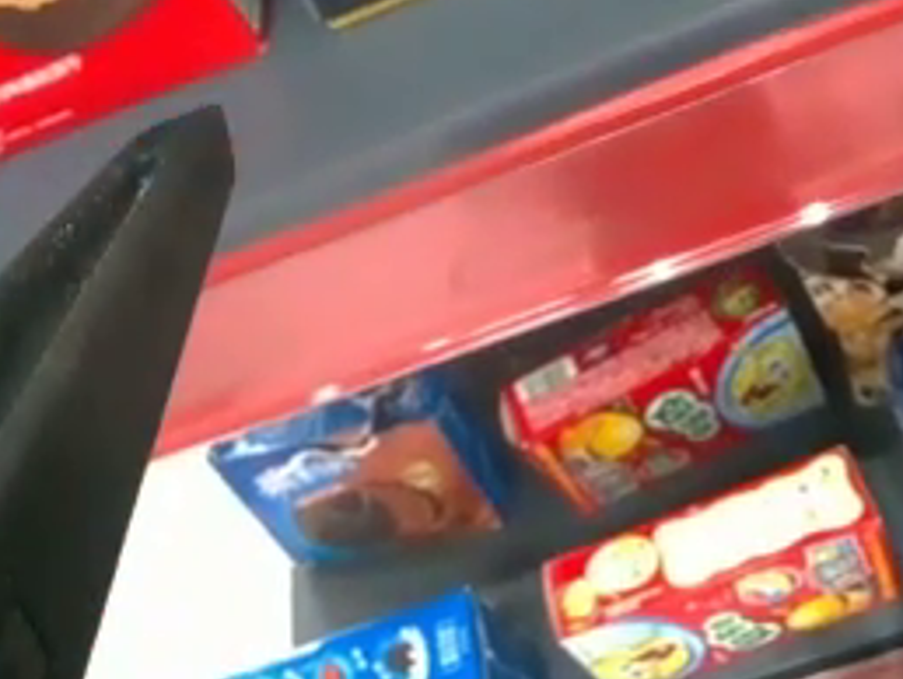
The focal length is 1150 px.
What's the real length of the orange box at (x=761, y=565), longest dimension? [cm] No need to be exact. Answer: 15 cm
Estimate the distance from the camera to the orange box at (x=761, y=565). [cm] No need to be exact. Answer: 49 cm
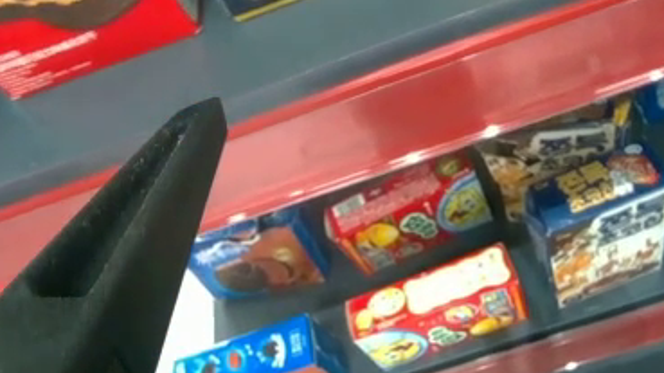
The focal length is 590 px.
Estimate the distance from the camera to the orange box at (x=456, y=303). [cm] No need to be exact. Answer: 50 cm
